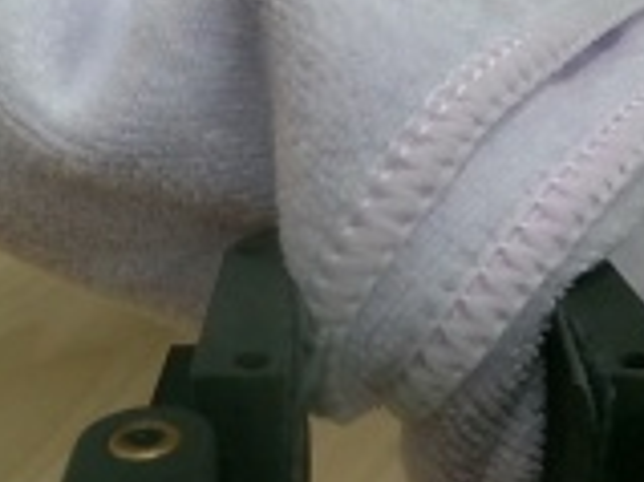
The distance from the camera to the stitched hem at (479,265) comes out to 8.7 cm.
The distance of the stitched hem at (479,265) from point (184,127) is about 3.5 cm.
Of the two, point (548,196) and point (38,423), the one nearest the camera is point (548,196).
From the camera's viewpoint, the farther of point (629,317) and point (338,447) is point (338,447).
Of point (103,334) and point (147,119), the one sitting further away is point (103,334).
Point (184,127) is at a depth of 9.5 cm.
